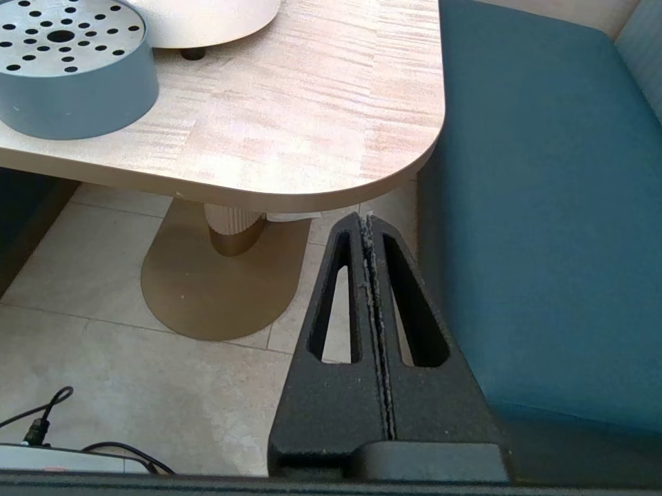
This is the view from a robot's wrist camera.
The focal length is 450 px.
Prompt: How far from the camera would you say the spot at (120, 424) is?
Response: 0.869 m

Prompt: How far from the camera would you say the spot at (148, 63) is?
Response: 0.331 m

Prompt: How far from the camera would you say the spot at (518, 145) is?
Response: 0.834 m

Prompt: How far from the camera would you say the spot at (649, 246) is?
Response: 0.711 m

Prompt: How far from the camera would you say the spot at (199, 395) is?
Response: 0.929 m

